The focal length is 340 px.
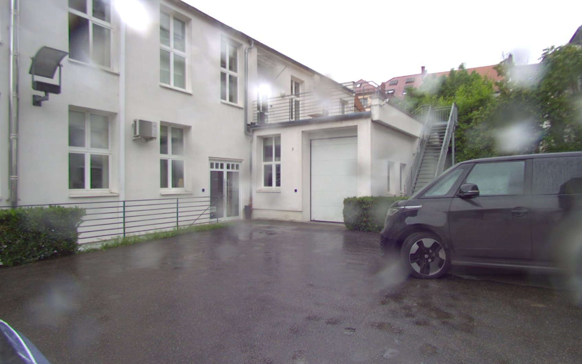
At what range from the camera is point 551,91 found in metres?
14.4

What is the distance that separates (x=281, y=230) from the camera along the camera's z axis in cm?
1437

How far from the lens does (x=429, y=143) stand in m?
19.2

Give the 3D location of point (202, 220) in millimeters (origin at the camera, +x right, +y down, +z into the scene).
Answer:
(-3373, 1432, 13040)

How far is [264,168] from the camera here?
608 inches

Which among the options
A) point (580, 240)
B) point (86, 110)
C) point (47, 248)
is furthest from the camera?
point (86, 110)

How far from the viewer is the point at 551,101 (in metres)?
16.1

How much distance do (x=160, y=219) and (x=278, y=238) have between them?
4897mm

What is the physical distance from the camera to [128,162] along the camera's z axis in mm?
10673

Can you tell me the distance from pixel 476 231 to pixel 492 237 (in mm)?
224

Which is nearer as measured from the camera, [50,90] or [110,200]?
[50,90]

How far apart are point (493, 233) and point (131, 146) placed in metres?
10.0

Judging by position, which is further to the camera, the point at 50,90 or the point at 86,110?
the point at 86,110

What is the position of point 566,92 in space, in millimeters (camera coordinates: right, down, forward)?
(12222, -3859, 14905)

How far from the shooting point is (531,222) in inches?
183

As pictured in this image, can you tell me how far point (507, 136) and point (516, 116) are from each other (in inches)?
37.7

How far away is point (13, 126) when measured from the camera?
8.16 metres

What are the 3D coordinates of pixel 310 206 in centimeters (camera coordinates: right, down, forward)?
(82, 101, 1430)

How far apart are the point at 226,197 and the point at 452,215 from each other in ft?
34.7

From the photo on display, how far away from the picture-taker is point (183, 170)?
45.4ft

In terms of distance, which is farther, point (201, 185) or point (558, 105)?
point (558, 105)

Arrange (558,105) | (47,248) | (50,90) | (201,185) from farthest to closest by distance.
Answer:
(558,105)
(201,185)
(50,90)
(47,248)

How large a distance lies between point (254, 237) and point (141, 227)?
5.33 metres
